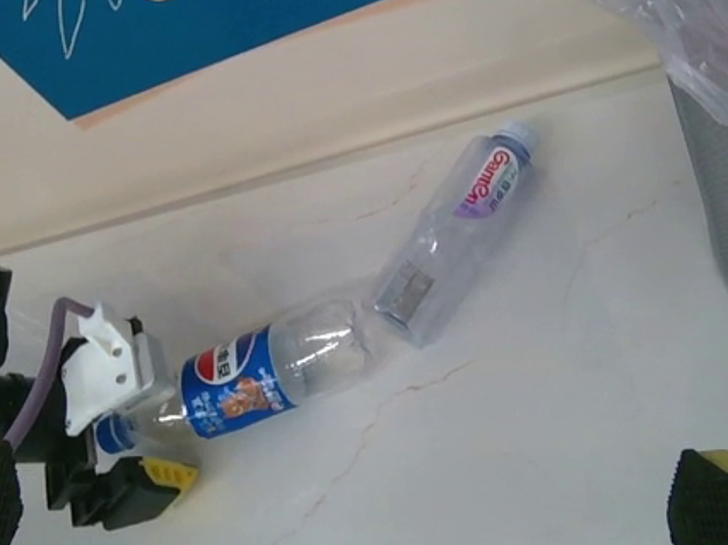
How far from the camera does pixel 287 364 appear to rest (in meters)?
0.465

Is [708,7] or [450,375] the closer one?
[708,7]

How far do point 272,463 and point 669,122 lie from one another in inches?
14.75

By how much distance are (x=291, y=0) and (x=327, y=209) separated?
179 millimetres

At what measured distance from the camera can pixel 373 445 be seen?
1.488 feet

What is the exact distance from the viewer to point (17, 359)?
691 millimetres

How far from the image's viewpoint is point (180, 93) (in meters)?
0.604

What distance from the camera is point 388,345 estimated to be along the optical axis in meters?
0.489

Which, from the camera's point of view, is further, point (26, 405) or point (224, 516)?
point (224, 516)

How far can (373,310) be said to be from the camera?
455 mm

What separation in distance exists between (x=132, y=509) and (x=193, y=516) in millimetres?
48

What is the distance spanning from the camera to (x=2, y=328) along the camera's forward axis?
1.338 feet

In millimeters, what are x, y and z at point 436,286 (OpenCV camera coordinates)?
(51, 9, 482)

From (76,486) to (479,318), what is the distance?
0.293 meters

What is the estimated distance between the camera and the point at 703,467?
90 mm

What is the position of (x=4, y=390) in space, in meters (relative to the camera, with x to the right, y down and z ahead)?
(-0.227, 0.075, 0.416)

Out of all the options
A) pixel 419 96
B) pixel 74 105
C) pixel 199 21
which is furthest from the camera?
pixel 74 105

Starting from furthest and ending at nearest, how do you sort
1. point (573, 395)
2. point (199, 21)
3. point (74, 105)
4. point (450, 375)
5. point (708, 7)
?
point (74, 105) > point (199, 21) > point (450, 375) > point (573, 395) > point (708, 7)

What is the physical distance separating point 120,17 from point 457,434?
42.1cm

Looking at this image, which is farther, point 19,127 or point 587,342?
point 19,127

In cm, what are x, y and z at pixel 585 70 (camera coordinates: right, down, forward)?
(17.8, -16.3, 54.1)

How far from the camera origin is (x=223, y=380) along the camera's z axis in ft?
1.550

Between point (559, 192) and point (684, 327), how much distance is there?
137 mm
